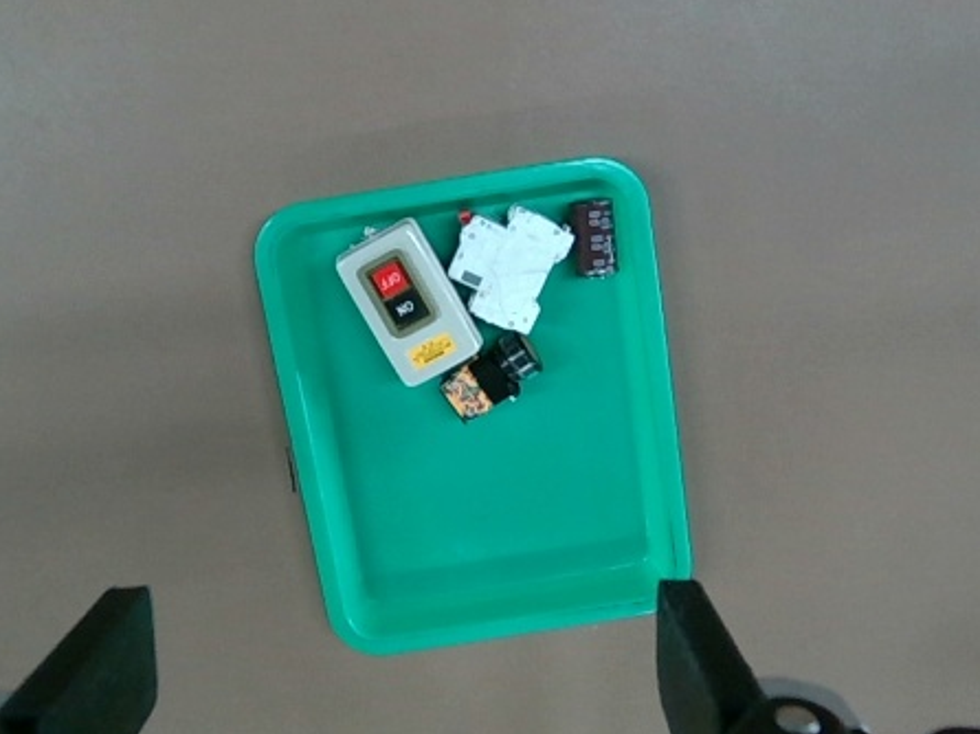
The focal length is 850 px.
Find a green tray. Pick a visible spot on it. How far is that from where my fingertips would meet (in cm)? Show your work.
Where the fingertips would meet: pixel (410, 599), depth ≈ 16.4 cm
Green tray: pixel (528, 519), depth ≈ 62.5 cm
Forward = object depth - fingertip depth = 62.5 - 16.4 = 46.1 cm
Right of the fingertips ≈ 5.8 cm
Down from the fingertips ≈ 11.5 cm
Total distance = sqrt(forward^2 + right^2 + down^2) = sqrt(46.1^2 + 5.8^2 + 11.5^2) = 47.9 cm
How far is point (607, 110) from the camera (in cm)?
57.3
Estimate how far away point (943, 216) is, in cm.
59.0
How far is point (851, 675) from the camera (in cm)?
65.7
